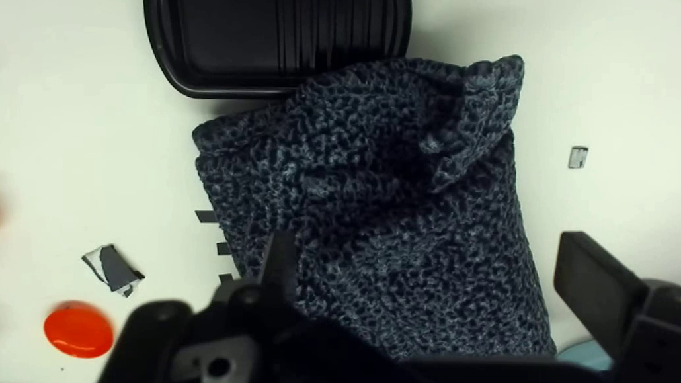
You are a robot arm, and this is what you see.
1. I need the actual distance from point (x=535, y=42) to point (x=75, y=78), not the on-screen one. Use mm. Format: JSON
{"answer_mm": 496}
2. Give me the range from the camera to point (x=510, y=100). Use mm. Format: JSON
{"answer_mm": 394}
3. I'm trying to figure out if point (x=99, y=270) or point (x=134, y=138) is closer to the camera. Which? Format: JSON
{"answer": "point (x=134, y=138)"}
